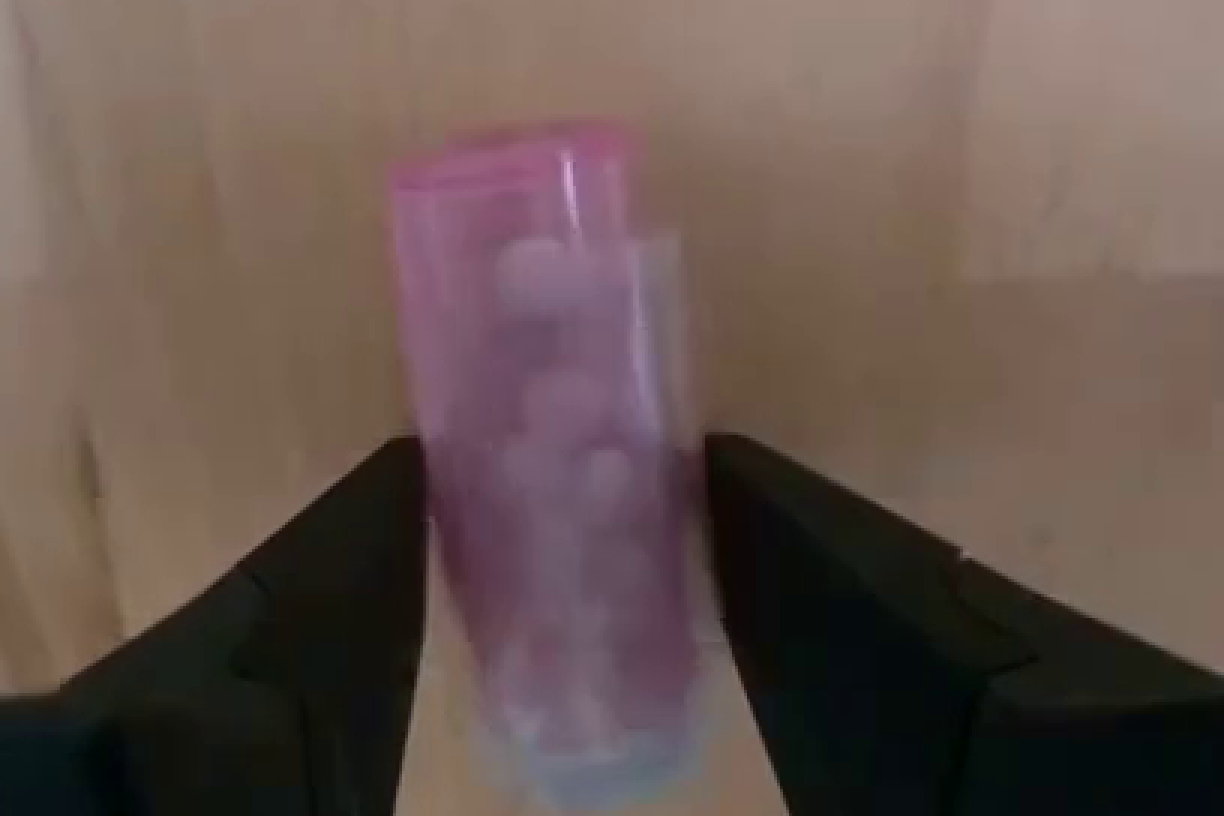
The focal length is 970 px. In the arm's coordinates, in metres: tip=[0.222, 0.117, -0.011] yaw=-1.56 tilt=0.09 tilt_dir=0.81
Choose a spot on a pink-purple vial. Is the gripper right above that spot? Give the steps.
Pink-purple vial: at (538, 382)
Where the gripper would land: (587, 485)
Gap right in the picture: about -0.005 m
Gap up in the picture: about 0.016 m
Picture right, in the arm's axes = (cos(yaw), sin(yaw)) = (cos(-1.56), sin(-1.56)) = (0.011, -1.000)
Picture up, in the arm's axes = (-sin(yaw), cos(yaw)) = (1.000, 0.011)
Move = gap right * picture right + gap up * picture up = -0.005 * (0.011, -1.000) + 0.016 * (1.000, 0.011) = (0.016, 0.005) m
Target = tip + move = (0.222, 0.117) + (0.016, 0.005) = (0.238, 0.122) m
Distance to move = sqrt(0.016^2 + 0.005^2) = 0.017 m
Lined up (within 0.02 m)? 0.017 < 0.02, so yes
